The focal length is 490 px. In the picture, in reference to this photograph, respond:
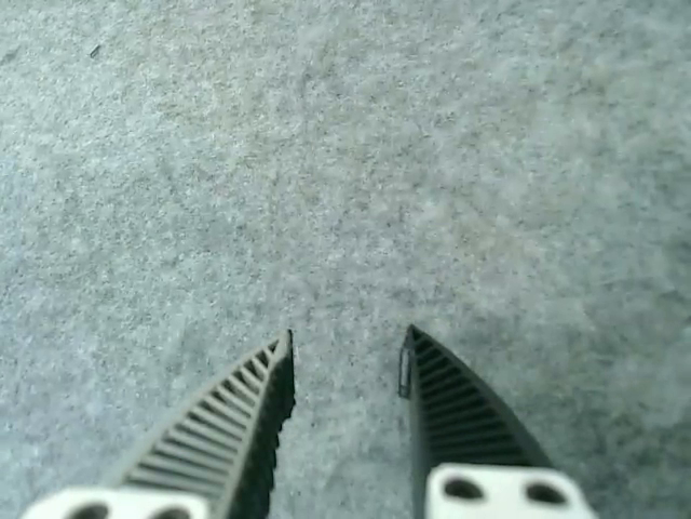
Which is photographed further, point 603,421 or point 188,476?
point 603,421

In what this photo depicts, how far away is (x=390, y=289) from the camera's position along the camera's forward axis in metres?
0.17

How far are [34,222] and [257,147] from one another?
4.41 inches

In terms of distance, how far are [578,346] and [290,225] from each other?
0.342 ft

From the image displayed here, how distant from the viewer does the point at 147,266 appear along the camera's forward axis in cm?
19.5

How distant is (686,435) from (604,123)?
0.318 ft

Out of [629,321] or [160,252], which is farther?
[160,252]

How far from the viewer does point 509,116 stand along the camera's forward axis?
0.17 meters

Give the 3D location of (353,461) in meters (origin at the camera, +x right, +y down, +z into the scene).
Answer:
(0.003, 0.061, 0.151)

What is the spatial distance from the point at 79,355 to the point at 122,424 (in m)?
0.04

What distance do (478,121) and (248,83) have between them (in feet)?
0.33

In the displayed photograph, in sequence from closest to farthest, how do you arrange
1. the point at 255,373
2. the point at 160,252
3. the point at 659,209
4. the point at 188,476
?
the point at 188,476 → the point at 255,373 → the point at 659,209 → the point at 160,252

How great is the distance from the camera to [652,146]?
6.09 inches

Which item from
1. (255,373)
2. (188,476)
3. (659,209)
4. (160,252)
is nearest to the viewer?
(188,476)

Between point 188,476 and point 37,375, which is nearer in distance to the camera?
point 188,476

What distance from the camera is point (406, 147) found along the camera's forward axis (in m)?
0.18

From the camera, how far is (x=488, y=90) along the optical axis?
17.6cm

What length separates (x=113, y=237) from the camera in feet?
0.67

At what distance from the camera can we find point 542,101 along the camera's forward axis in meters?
0.17

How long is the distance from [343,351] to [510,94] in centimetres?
10.8

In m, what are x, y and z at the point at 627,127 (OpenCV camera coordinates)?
(0.092, -0.044, 0.159)

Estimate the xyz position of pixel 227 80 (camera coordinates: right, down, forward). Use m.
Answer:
(-0.051, -0.080, 0.215)

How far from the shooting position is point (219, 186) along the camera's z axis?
0.20 m
